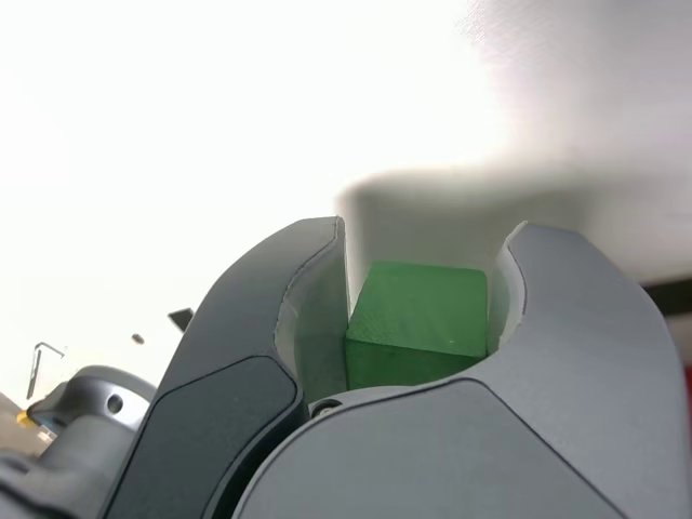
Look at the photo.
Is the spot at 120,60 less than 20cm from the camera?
yep
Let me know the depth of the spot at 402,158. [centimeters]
About 14.4cm.
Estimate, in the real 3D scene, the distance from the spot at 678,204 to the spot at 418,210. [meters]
I'd say 0.079m.
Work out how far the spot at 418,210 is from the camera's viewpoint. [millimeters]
About 154mm.
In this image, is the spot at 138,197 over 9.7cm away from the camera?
yep
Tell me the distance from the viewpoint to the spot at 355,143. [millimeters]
The camera is 146mm from the spot at 355,143.
